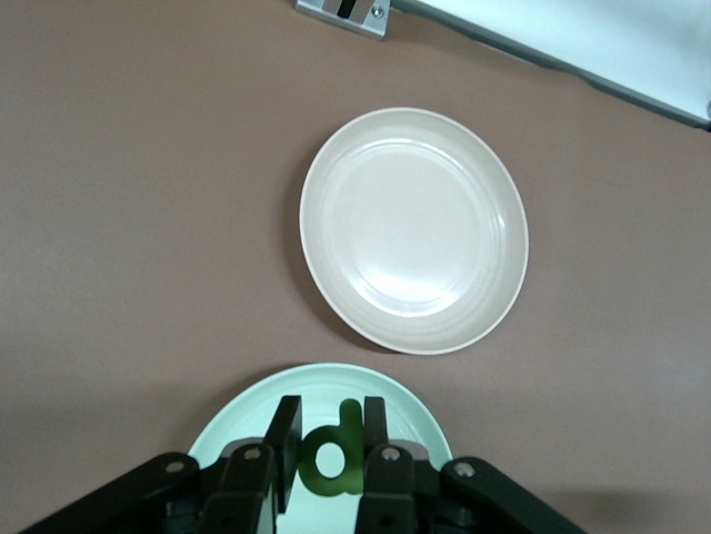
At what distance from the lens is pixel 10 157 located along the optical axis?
0.911 ft

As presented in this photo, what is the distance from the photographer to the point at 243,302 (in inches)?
12.22

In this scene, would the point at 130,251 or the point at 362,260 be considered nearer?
the point at 130,251

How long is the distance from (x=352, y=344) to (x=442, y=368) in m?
0.080

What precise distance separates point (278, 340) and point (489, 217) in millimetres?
210

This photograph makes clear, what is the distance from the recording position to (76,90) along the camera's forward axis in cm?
29.6

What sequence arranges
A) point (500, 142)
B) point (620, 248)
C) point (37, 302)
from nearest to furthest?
point (37, 302) < point (500, 142) < point (620, 248)

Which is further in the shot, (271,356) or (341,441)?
(271,356)

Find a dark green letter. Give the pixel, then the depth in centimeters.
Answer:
(333,456), 14.8 centimeters

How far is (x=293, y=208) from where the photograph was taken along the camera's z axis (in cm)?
33.3

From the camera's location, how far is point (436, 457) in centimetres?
31.6

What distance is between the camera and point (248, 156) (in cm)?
32.8

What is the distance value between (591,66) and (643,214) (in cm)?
17.0

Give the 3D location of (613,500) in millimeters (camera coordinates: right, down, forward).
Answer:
(230, 206, 386)

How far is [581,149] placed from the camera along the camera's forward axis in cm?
44.0

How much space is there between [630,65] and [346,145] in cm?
37.5

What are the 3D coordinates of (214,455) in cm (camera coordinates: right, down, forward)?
(-9.2, 11.7, 27.3)

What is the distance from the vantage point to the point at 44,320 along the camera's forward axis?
10.62 inches
